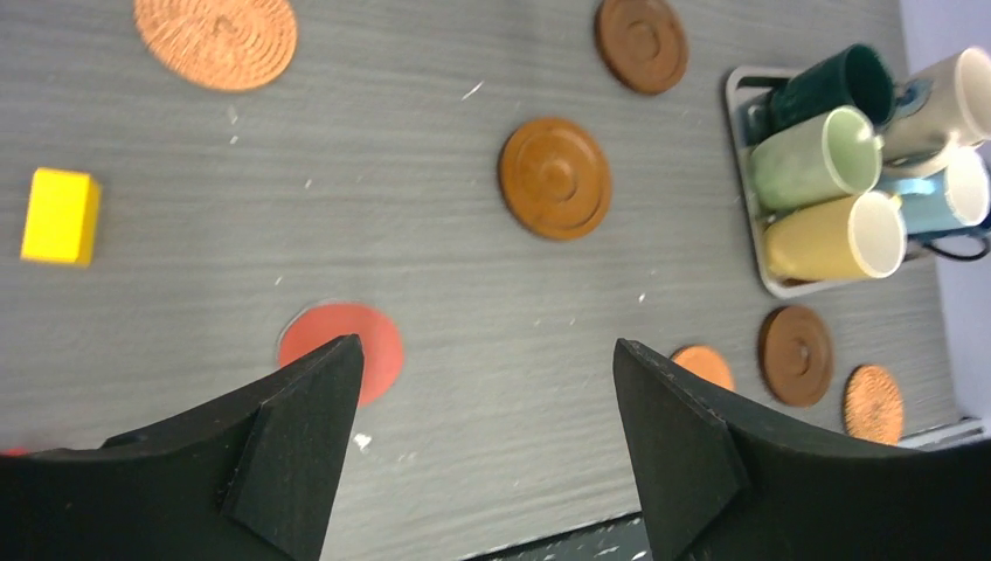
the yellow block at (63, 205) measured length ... 0.052 m
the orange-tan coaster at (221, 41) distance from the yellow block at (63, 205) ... 0.149 m
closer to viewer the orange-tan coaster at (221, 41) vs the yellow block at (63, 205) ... the yellow block
